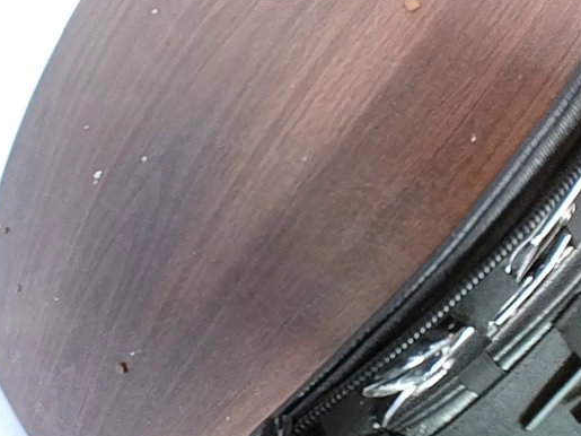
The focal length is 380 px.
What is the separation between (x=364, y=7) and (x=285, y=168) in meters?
0.106

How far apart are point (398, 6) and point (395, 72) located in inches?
1.68

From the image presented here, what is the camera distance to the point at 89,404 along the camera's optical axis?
11.12 inches

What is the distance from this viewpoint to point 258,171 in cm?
21.7

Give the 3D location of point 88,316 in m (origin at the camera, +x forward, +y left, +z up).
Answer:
(0.280, 0.169, -0.081)

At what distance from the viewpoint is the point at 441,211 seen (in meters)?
0.176

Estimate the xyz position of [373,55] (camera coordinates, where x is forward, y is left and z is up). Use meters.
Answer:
(0.192, -0.045, 0.089)

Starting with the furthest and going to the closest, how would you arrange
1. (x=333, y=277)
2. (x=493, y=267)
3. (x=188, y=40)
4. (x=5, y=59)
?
(x=5, y=59), (x=188, y=40), (x=333, y=277), (x=493, y=267)

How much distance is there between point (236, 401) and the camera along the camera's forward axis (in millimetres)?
219

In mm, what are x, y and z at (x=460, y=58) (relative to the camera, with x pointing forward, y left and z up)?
(172, -88, 84)

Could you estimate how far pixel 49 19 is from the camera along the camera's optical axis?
0.315m

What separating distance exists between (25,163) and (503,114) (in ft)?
1.387

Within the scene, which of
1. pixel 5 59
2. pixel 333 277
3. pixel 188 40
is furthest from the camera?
pixel 5 59

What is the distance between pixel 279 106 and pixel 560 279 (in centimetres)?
17.2

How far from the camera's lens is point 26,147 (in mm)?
335

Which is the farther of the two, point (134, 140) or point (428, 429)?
point (134, 140)

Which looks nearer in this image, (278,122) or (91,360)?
(278,122)

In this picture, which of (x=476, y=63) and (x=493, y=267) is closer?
(x=493, y=267)

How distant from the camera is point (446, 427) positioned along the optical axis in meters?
0.161

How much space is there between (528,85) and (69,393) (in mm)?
431

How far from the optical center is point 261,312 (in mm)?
213

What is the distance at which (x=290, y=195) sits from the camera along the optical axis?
0.684ft

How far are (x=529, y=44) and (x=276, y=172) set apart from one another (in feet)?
0.515
